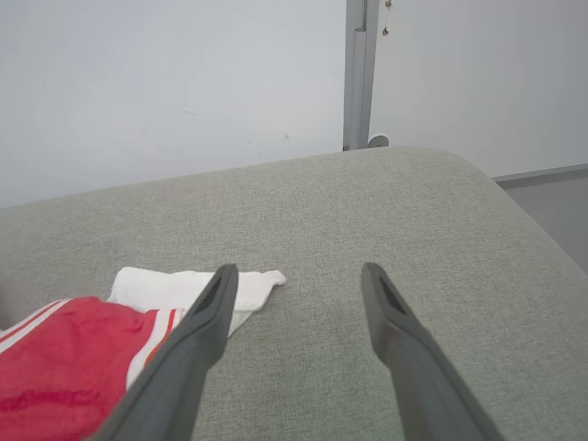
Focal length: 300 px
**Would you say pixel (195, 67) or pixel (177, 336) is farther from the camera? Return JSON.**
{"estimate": "pixel (195, 67)"}

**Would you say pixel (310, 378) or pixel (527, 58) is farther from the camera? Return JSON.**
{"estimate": "pixel (527, 58)"}

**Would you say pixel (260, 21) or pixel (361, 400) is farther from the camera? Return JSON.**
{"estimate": "pixel (260, 21)"}

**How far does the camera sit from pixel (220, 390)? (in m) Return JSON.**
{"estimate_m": 0.186}

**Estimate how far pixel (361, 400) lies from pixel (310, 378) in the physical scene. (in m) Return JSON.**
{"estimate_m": 0.033}

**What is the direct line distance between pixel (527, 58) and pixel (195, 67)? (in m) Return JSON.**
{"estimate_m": 0.616}

